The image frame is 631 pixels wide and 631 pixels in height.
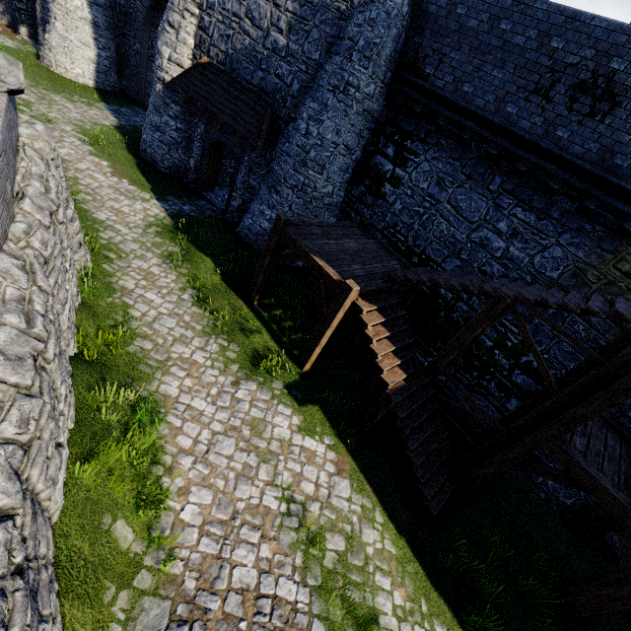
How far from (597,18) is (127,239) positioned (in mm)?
14190

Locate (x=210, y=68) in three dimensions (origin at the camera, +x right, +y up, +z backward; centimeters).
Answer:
(-434, 1021, -1304)

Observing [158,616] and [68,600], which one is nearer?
[68,600]

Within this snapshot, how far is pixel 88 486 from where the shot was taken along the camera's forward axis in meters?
4.58

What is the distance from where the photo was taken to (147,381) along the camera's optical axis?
23.1 ft

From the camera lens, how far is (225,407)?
24.6 feet

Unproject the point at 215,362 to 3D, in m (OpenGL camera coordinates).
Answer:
(-2.67, -1.25, -8.41)

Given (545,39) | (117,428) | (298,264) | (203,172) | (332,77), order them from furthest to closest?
(203,172) → (298,264) → (332,77) → (545,39) → (117,428)

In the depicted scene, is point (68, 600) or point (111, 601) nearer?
point (68, 600)

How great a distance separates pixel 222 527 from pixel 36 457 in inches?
140

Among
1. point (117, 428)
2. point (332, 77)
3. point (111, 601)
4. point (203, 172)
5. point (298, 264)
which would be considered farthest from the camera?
point (203, 172)

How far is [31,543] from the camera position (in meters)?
2.86

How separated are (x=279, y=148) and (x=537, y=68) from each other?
809 centimetres

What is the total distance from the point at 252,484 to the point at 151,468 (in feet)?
6.44

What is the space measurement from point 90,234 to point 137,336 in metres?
4.02

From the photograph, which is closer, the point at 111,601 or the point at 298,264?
the point at 111,601

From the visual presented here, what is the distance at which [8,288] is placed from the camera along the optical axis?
12.2 ft

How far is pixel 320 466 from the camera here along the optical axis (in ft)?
23.8

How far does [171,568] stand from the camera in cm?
501

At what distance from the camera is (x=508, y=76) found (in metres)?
8.60

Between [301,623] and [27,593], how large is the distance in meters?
4.08

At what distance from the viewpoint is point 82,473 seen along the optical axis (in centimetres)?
453

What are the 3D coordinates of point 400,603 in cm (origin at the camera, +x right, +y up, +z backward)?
(161, -546, -597)
